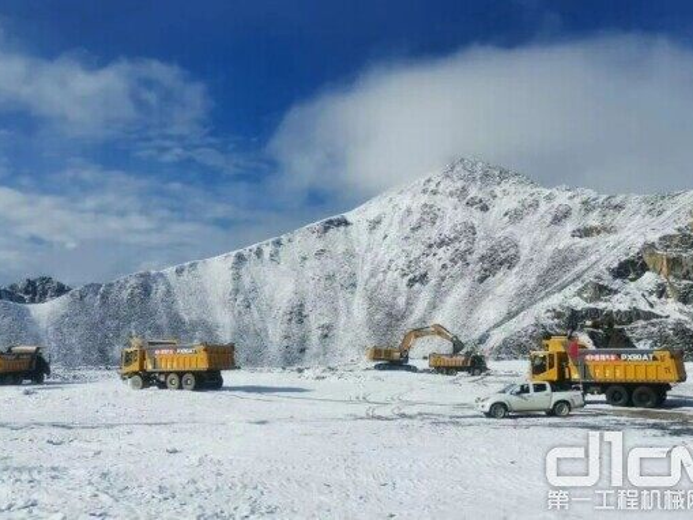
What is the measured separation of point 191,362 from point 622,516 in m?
35.7

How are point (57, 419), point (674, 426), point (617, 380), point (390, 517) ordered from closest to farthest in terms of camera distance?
point (390, 517), point (674, 426), point (57, 419), point (617, 380)

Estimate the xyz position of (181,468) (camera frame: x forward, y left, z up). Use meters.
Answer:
(17.50, 4.21, -5.35)

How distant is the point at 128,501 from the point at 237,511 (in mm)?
2247

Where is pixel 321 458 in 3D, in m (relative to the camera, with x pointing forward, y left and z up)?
(19.59, 0.70, -5.70)

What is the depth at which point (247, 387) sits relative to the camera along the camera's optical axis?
50.0 metres

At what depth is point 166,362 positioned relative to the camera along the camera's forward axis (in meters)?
45.9

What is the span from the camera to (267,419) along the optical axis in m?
30.1

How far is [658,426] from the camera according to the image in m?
26.2

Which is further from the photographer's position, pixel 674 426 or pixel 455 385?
pixel 455 385

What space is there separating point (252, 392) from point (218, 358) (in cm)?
321

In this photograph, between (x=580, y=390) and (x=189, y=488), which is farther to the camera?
(x=580, y=390)

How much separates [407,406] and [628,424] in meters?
12.6

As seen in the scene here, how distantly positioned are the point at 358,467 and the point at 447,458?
9.43 feet

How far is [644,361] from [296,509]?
27.8 metres

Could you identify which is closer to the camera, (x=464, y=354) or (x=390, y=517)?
(x=390, y=517)

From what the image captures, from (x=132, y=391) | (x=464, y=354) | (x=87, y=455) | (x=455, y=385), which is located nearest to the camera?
(x=87, y=455)

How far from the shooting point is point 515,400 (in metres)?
31.0

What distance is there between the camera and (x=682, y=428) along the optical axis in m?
25.7

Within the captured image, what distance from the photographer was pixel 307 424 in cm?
2833

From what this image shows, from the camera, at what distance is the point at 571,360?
38078 mm

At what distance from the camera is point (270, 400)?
39.6 m

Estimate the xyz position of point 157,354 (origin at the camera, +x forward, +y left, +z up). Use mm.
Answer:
(46313, 12797, -6408)
